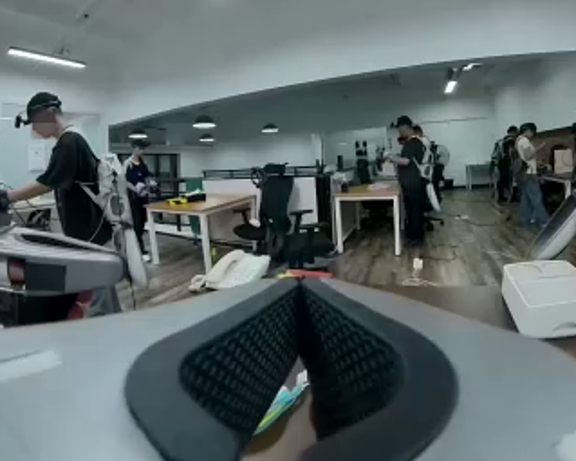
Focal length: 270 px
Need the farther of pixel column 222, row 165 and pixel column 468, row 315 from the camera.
pixel column 222, row 165
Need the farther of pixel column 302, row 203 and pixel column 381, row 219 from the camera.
pixel column 381, row 219
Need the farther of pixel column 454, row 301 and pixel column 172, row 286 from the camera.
pixel column 172, row 286
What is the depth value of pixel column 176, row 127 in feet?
17.9
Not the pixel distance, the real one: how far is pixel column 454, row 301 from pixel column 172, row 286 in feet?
8.8
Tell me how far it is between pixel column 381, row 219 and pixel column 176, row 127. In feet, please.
15.3
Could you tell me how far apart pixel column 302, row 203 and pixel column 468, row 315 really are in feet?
8.6
